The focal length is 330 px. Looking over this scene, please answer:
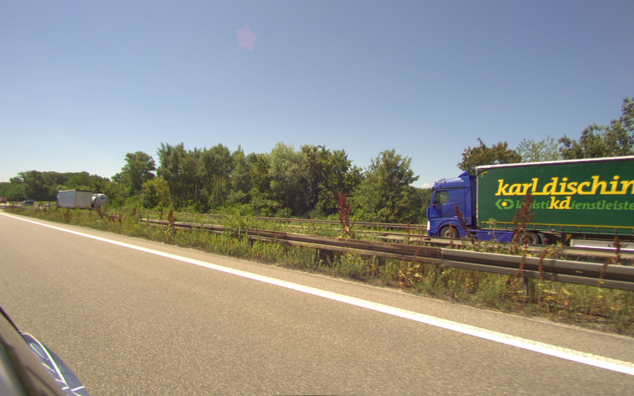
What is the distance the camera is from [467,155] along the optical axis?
96.1ft

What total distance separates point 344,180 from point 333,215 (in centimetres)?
438

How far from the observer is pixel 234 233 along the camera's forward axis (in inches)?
399

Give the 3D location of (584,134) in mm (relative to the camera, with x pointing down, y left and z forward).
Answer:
(-4313, -19287, 23327)

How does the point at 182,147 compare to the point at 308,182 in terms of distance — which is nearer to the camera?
the point at 308,182

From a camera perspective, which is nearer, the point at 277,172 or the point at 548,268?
the point at 548,268

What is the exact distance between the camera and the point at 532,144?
26.4 metres

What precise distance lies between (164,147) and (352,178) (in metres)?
45.4

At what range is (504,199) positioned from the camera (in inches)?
646

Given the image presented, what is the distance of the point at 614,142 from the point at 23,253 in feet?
106

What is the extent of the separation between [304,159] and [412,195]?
17064 millimetres

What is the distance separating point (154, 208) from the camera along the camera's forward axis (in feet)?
240

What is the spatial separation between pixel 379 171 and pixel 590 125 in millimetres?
19898

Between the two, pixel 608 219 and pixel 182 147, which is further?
pixel 182 147

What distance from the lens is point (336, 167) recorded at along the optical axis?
39004 mm

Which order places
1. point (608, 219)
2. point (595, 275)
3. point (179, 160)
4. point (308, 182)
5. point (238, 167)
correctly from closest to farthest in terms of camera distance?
point (595, 275) < point (608, 219) < point (308, 182) < point (238, 167) < point (179, 160)

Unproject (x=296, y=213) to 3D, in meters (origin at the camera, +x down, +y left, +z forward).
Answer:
(2.14, 2.04, 42.80)

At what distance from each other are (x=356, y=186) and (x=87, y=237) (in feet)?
94.8

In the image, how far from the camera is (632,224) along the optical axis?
13267 mm

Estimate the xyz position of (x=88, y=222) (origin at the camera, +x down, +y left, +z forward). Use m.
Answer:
(1.76, 15.61, 22.93)

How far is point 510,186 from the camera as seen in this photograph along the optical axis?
53.5 feet

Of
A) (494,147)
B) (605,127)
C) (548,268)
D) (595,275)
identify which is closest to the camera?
(595,275)

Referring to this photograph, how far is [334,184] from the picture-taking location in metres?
38.5
